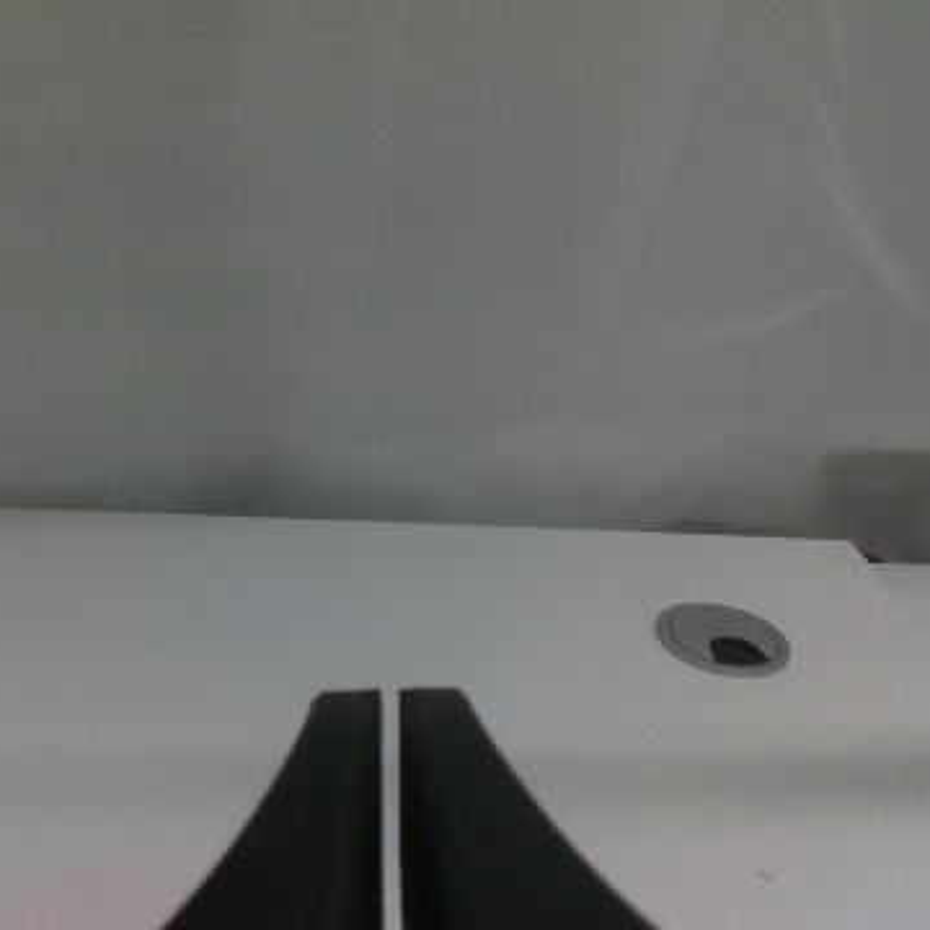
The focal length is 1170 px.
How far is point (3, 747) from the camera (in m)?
0.42
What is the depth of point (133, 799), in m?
0.40
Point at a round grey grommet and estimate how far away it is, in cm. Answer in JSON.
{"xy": [727, 641], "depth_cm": 52.1}
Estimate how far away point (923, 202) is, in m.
0.60
